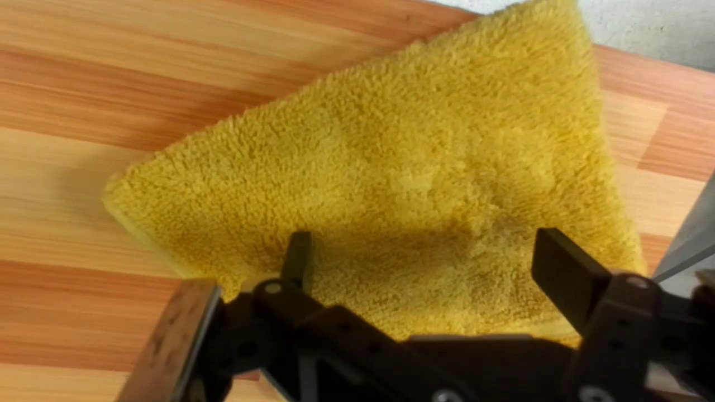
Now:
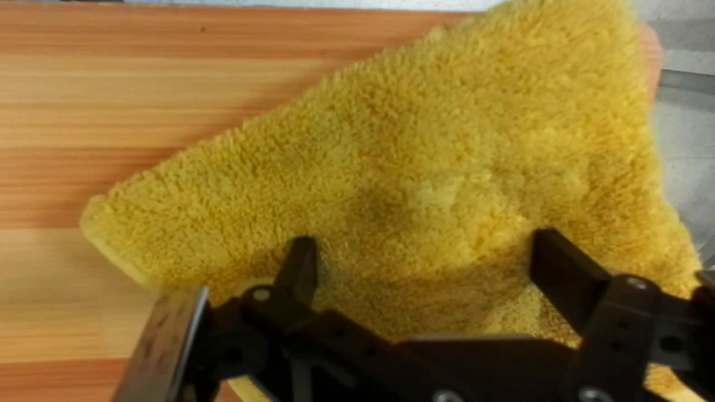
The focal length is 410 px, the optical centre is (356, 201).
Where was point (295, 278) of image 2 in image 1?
on the gripper
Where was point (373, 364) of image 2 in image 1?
on the gripper
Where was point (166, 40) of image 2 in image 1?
[372, 23]
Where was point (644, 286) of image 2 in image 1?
on the gripper
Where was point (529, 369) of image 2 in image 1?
on the gripper
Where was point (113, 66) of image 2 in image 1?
[319, 35]
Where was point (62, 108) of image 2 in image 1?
[262, 63]
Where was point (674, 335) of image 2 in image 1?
on the gripper
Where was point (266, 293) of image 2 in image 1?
on the gripper
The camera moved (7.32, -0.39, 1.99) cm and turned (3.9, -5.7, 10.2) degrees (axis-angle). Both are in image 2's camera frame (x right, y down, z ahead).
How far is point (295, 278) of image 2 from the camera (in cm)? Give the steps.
Same point in image 1: it moves with the camera, so can't triangulate
Depth by eye ≈ 12.2 cm
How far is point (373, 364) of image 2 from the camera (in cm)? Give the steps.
Same point in image 1: it moves with the camera, so can't triangulate
Depth by eye ≈ 7.9 cm
